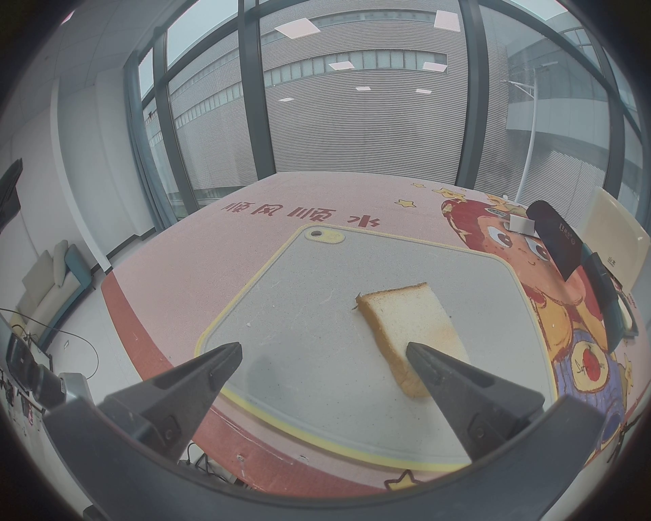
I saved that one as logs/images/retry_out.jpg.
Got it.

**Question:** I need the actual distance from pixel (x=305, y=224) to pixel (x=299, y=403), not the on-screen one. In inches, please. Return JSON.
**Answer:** {"estimate_in": 8.2}

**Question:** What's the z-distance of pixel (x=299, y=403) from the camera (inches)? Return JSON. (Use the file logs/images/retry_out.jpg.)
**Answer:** {"estimate_in": 3.1}

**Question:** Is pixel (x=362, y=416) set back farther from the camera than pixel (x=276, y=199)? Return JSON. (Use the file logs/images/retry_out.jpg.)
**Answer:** {"estimate": false}

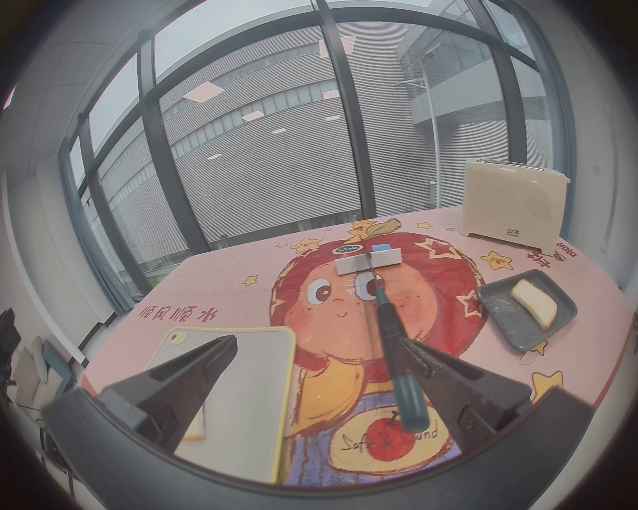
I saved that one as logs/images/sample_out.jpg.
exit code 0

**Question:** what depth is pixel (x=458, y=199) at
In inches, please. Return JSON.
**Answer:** {"estimate_in": 41.2}

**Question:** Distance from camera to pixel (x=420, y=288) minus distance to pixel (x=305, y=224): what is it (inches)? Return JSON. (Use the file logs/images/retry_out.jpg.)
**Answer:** {"estimate_in": -4.2}

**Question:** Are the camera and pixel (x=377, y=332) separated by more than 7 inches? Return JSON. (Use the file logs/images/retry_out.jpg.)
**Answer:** {"estimate": false}

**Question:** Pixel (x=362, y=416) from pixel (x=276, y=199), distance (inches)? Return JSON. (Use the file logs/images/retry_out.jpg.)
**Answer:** {"estimate_in": 13.9}

